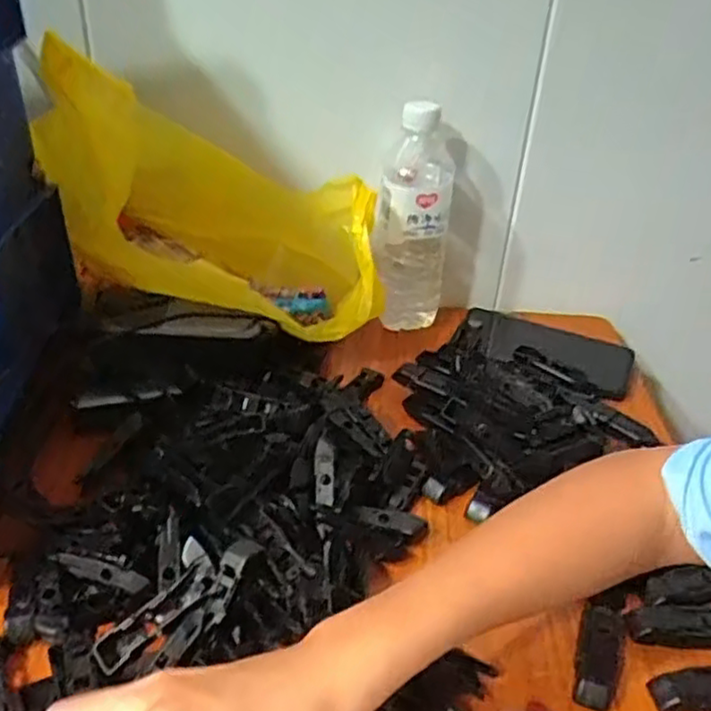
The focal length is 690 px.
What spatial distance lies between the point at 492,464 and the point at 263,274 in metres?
0.318

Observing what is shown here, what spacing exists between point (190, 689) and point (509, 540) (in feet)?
0.504

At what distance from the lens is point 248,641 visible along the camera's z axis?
0.390 metres

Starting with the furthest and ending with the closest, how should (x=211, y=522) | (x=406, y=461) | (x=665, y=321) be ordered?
(x=665, y=321)
(x=406, y=461)
(x=211, y=522)

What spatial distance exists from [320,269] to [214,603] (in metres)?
0.343

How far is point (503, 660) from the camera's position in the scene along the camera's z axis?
15.75 inches

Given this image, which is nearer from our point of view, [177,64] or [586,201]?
[586,201]

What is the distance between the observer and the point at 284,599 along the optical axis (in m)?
0.396

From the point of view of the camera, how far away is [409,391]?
590 mm

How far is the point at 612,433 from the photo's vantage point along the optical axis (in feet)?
1.786

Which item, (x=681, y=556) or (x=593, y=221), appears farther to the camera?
(x=593, y=221)

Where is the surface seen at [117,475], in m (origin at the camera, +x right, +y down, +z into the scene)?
(-0.177, 0.090, 0.515)

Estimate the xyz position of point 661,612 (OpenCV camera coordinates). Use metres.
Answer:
(0.185, 0.155, 0.418)

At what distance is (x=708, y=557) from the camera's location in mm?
316

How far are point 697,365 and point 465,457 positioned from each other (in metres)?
0.286

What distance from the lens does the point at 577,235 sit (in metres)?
0.609

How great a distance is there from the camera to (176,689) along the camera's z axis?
266 mm

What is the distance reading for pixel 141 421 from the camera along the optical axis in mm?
526

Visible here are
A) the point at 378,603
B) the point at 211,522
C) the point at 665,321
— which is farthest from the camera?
the point at 665,321

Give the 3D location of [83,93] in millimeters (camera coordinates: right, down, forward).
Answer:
(-192, -185, 488)

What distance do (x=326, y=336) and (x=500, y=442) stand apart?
166 millimetres

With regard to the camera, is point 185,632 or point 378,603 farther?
point 185,632

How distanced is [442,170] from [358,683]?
497 millimetres
